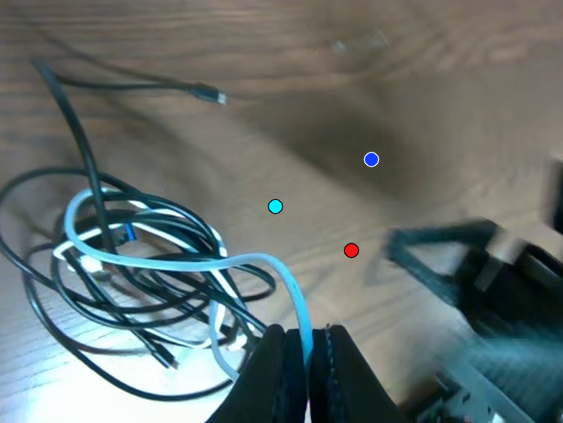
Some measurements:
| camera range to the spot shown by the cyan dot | 38.0 centimeters |
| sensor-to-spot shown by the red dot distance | 42.0 centimeters |
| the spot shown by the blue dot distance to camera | 43.4 centimeters |
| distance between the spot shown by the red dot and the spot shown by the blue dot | 10.8 centimeters |
